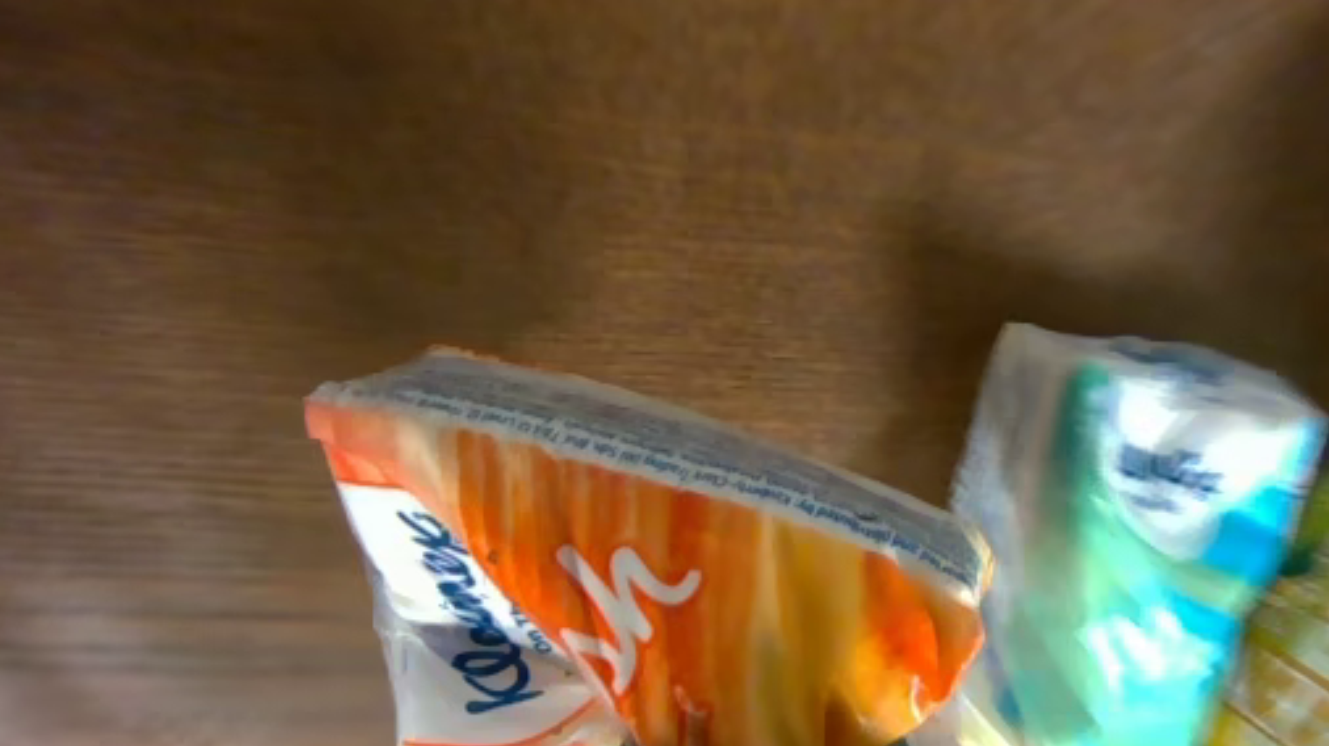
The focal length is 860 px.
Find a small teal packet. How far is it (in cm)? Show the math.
Location: (1143, 450)
Opposite edges: (981, 526), (1254, 603)
Size in pixels = √((1254 - 981)² + (603 - 526)²) = 284 px
True size ≈ 4.4 cm
Depth = focal length · true size / size in pixels = 860 · 4.4 / 284 = 13.3 cm
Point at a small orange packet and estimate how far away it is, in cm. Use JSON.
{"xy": [681, 587], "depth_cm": 7.3}
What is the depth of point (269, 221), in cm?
14.4
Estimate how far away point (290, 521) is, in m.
0.157
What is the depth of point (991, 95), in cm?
14.6
